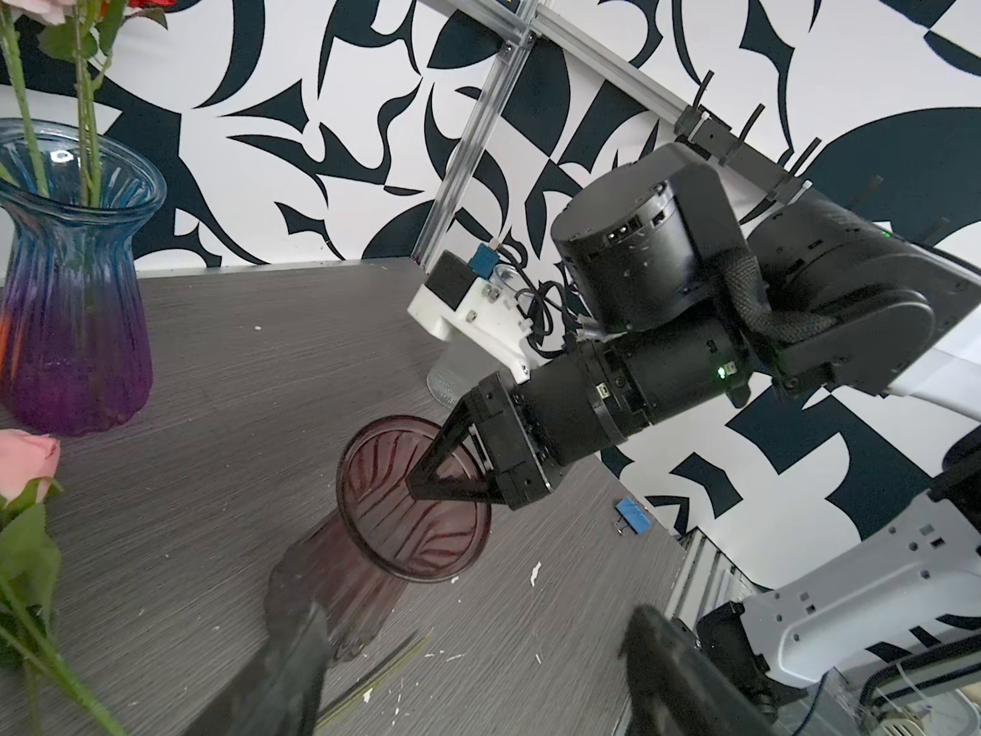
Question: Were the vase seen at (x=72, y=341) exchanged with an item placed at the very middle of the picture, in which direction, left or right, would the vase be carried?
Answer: Right.

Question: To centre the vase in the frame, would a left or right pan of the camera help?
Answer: Left.

